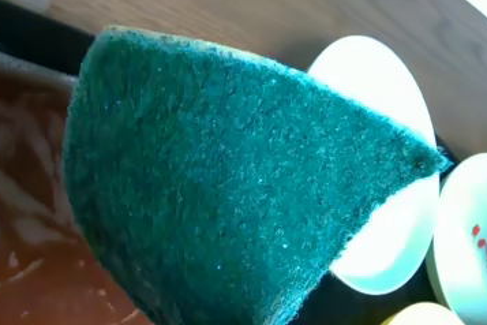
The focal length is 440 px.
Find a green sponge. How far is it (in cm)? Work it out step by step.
Pixel: (233, 168)
Endpoints: (113, 274), (298, 71)
Apparent size = sqrt((298 - 113)**2 + (274 - 71)**2) = 275 px
Actual size ~ 5.1 cm
Distance = focal length * actual size / apparent size = 440 * 5.1 / 275 = 8.2 cm
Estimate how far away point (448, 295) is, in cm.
38.2
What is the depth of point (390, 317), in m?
0.334
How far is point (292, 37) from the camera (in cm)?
36.0
